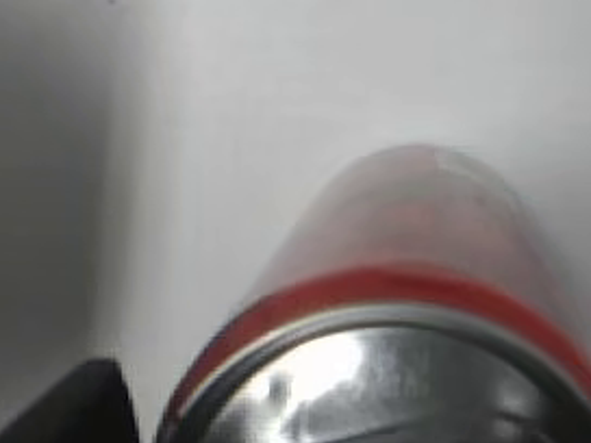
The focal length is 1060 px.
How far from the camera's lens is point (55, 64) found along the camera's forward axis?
0.855 feet

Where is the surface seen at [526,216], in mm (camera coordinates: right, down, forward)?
(55, -1, 250)

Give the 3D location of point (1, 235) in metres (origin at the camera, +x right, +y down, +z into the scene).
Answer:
(-0.070, 0.003, 0.269)

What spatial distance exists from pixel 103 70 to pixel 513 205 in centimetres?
10.2

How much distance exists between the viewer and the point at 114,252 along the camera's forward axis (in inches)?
10.46

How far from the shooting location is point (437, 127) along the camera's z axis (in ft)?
0.82

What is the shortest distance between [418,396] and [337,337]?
10mm

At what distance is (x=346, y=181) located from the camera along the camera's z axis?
0.794 feet

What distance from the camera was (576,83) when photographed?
0.800ft

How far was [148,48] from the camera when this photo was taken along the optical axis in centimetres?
25.7

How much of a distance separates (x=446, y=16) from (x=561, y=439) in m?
0.15

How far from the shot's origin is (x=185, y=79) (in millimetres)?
257

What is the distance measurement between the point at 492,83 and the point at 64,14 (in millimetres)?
101

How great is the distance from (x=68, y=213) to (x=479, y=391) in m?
0.17

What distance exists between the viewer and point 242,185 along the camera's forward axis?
0.26m

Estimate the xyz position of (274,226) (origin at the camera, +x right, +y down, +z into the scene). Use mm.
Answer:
(-5, 1, 259)

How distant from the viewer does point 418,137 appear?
0.824ft
